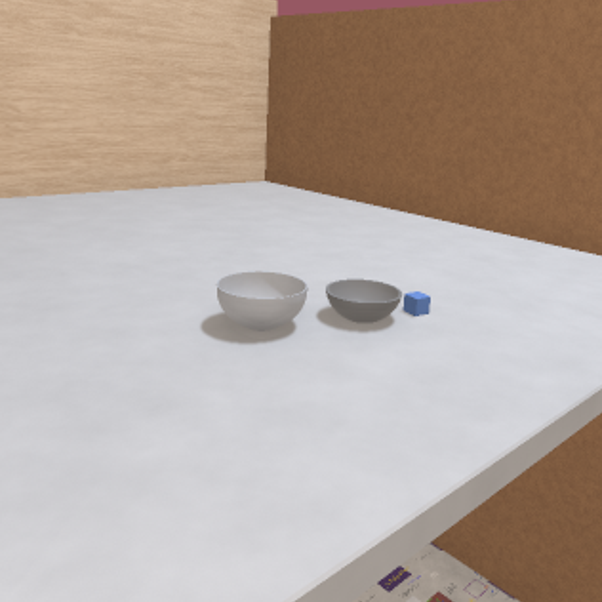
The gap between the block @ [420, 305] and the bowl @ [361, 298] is 1.6cm.
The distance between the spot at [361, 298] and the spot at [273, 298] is 9.9cm.
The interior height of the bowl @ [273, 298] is 3.7cm.
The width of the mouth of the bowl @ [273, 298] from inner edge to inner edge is 8.5cm.
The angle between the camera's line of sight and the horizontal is 19°.
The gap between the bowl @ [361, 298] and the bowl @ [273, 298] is 2.6cm.
